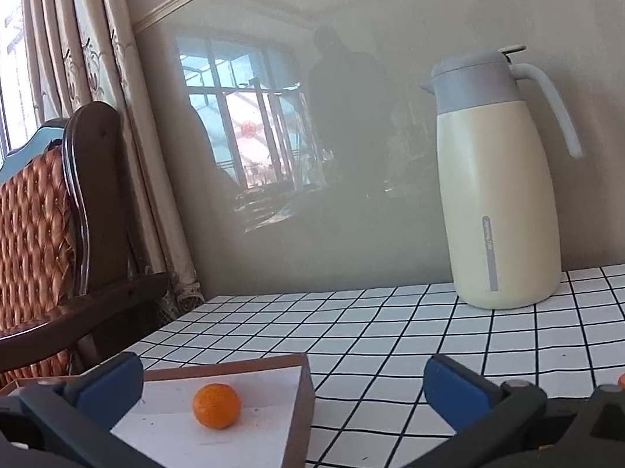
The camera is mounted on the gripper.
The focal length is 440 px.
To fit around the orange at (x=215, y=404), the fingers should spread 1.5 inches.
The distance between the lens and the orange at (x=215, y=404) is 12.8 inches.
